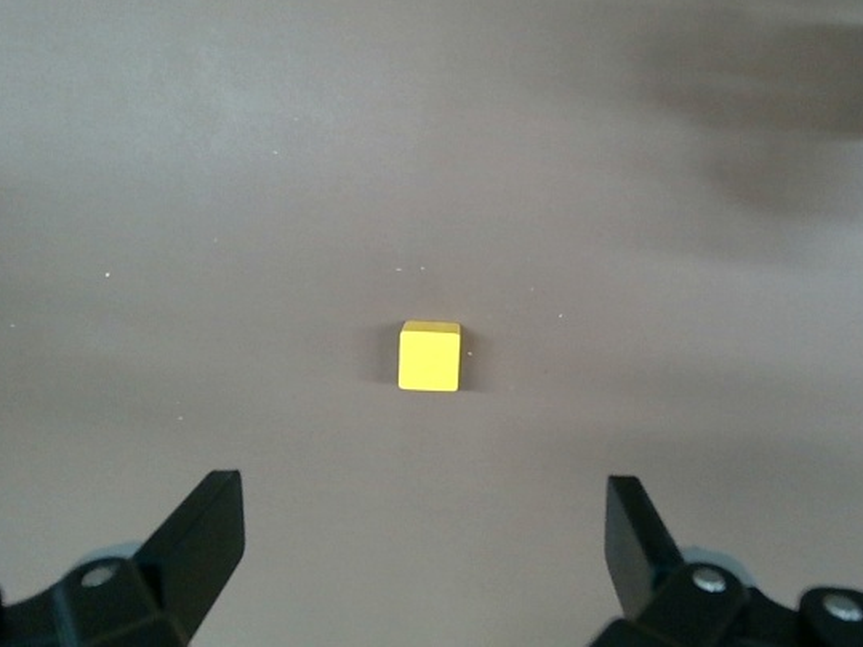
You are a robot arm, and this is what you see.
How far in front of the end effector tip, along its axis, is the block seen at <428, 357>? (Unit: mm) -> 347 mm.
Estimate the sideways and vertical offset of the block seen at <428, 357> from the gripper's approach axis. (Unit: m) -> 0.022 m to the left / 0.058 m down.
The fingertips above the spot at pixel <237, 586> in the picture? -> Yes.
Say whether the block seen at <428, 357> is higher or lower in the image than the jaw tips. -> Higher.
